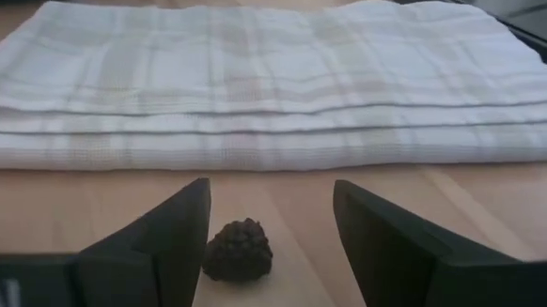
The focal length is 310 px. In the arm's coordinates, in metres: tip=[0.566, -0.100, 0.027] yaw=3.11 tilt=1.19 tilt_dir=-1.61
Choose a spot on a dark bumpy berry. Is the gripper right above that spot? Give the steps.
Dark bumpy berry: pixel (238, 251)
Going straight down, the gripper lands at: (267, 240)
Gap right in the picture ~ -0.013 m
Gap up in the picture ~ -0.013 m
Picture right, in the arm's axes = (cos(yaw), sin(yaw)) = (cos(3.11), sin(3.11)) = (-1.000, 0.032)
Picture up, in the arm's axes = (-sin(yaw), cos(yaw)) = (-0.032, -1.000)
Move = gap right * picture right + gap up * picture up = -0.013 * (-1.000, 0.032) + (-0.013) * (-0.032, -1.000) = (0.013, 0.013) m
Goal = tip + move = (0.566, -0.100) + (0.013, 0.013) = (0.579, -0.087) m
Distance to move = sqrt(0.013**2 + 0.013**2) = 0.018 m
Lined up (within 0.02 m)? 0.018 < 0.02, so yes
